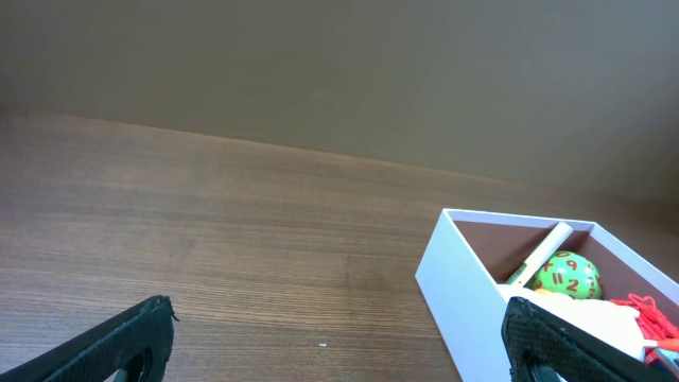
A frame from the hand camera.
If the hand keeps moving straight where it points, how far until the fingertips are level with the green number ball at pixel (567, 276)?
201 mm
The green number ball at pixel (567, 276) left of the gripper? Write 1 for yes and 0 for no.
0
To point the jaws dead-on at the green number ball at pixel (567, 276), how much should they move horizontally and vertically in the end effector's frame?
right: 228 mm / down: 155 mm
